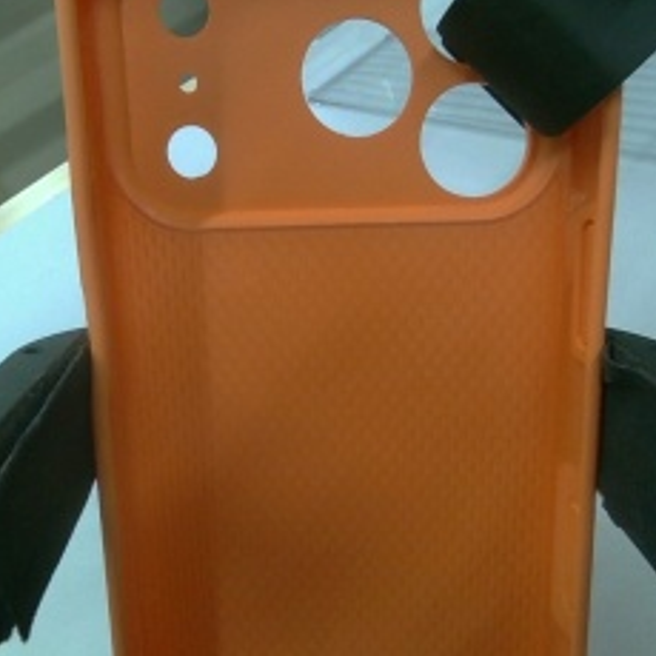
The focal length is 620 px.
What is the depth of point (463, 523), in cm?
8.8
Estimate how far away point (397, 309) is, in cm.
8.9
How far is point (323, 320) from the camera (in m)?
0.090
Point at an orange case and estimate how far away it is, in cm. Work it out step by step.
Location: (346, 318)
Endpoints: (89, 325), (603, 325)
Apparent span = 603 - 89 = 514 px
Real span ≈ 7.0 cm
Distance from the camera = focal length · real span / apparent span = 620 · 7.0 / 514 = 8.4 cm
